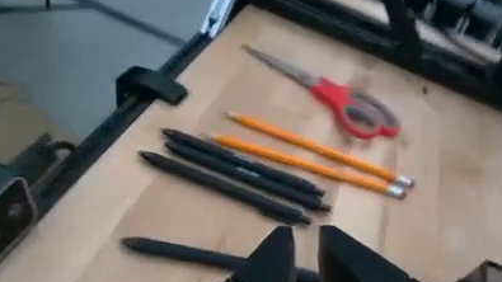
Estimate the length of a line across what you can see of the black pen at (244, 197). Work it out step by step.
Actual size ≈ 14.0 cm
Edges: (140, 156), (308, 223)
Size in pixels = sqrt((308 - 140)^2 + (223 - 156)^2) = 181 px
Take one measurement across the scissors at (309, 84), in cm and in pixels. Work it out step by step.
Actual size ≈ 19.2 cm
Edges: (245, 46), (394, 135)
Size in pixels = sqrt((394 - 245)^2 + (135 - 46)^2) = 174 px
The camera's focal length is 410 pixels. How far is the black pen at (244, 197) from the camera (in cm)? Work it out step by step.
Depth = focal length * actual size / size in pixels = 410 * 14.0 / 181 = 31.7 cm
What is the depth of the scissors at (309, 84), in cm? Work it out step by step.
Depth = focal length * actual size / size in pixels = 410 * 19.2 / 174 = 45.2 cm
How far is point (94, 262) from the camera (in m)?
0.258
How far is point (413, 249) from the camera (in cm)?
33.4
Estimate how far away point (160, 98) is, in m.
0.370
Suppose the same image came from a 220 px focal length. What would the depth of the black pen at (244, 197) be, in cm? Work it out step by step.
Depth = focal length * actual size / size in pixels = 220 * 14.0 / 181 = 17.0 cm
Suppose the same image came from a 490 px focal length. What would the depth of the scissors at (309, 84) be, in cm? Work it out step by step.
Depth = focal length * actual size / size in pixels = 490 * 19.2 / 174 = 54.1 cm
